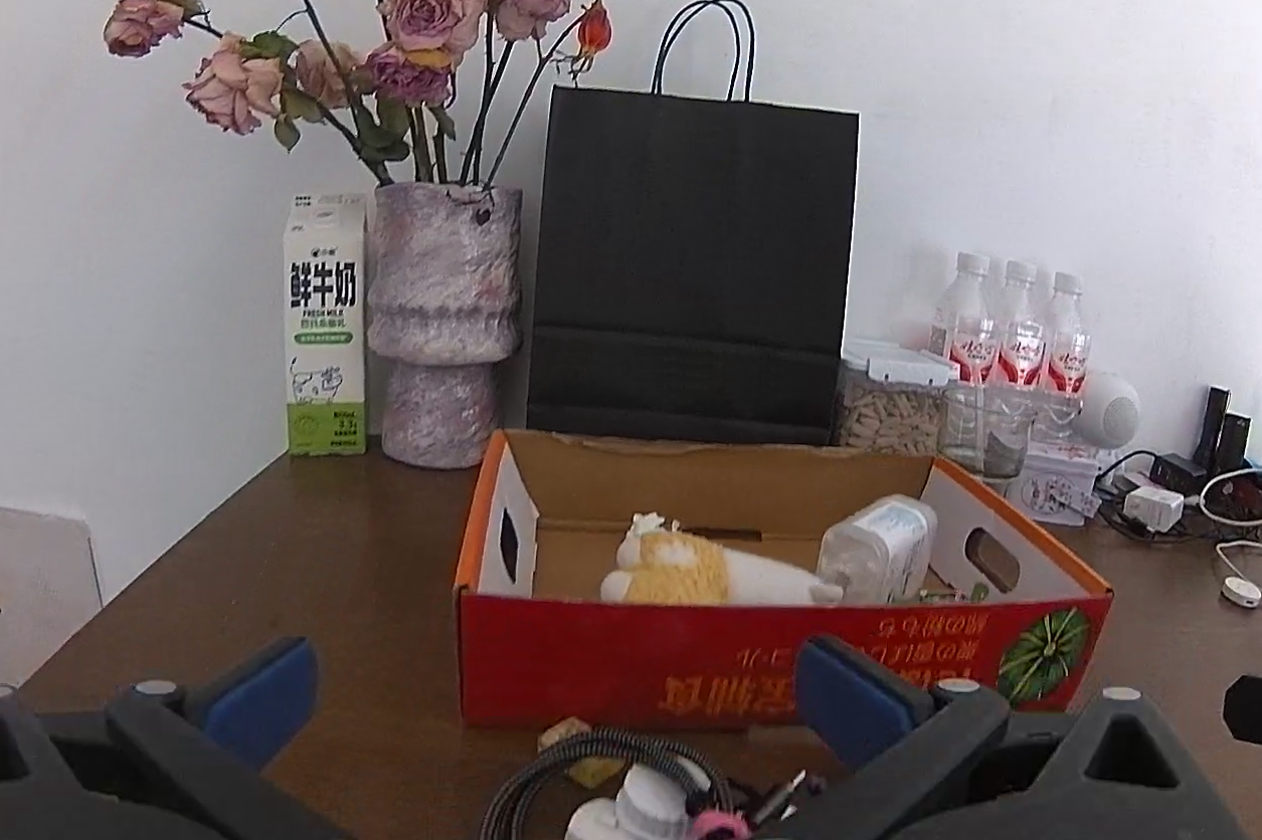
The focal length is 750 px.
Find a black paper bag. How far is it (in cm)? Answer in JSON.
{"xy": [690, 267], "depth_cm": 57.9}
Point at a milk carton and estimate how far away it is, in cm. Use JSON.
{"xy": [326, 328], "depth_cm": 62.5}
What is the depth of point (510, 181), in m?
0.66
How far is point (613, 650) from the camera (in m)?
0.30
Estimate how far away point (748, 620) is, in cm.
29.6
